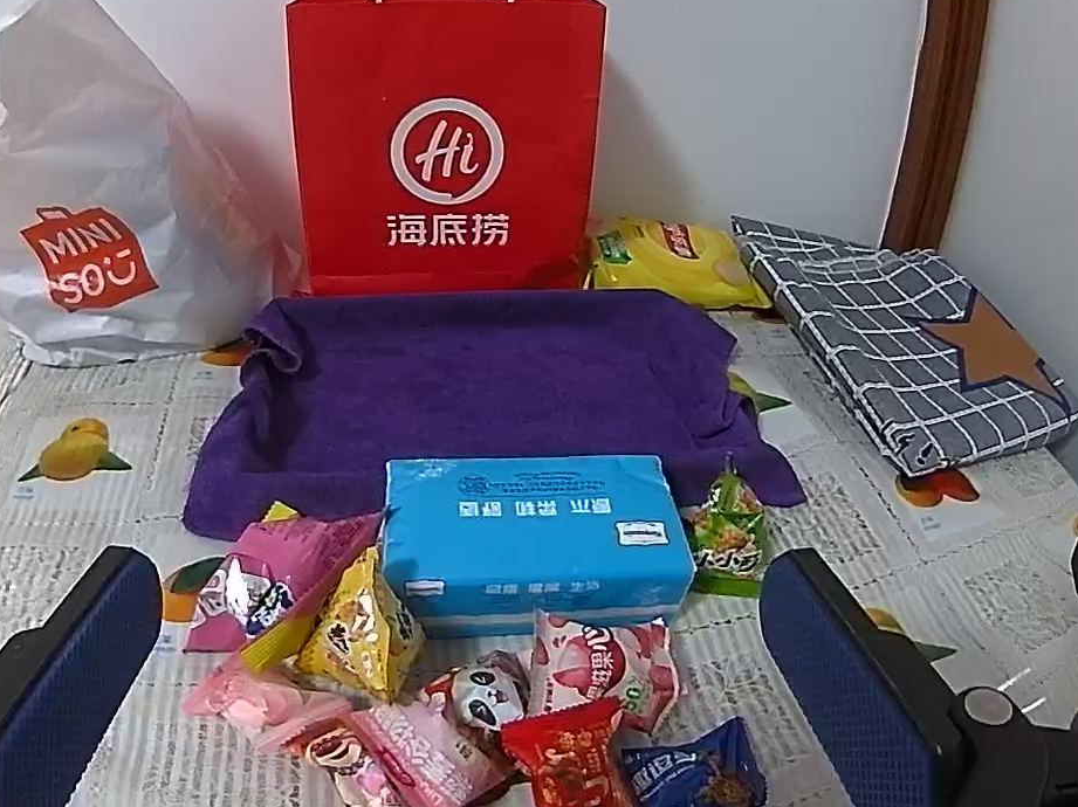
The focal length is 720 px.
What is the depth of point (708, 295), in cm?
61.9
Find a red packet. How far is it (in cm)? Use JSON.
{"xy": [563, 752], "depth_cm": 26.7}
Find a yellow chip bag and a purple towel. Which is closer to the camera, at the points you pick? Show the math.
Yellow chip bag: at (368, 641), depth ≈ 28.6 cm
Purple towel: at (348, 383), depth ≈ 53.3 cm
Comparison: 28.6 < 53.3
Closer to the camera: yellow chip bag
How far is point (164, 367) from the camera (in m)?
0.543
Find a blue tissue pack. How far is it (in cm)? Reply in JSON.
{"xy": [485, 540], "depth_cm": 34.1}
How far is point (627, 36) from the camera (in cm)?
61.2
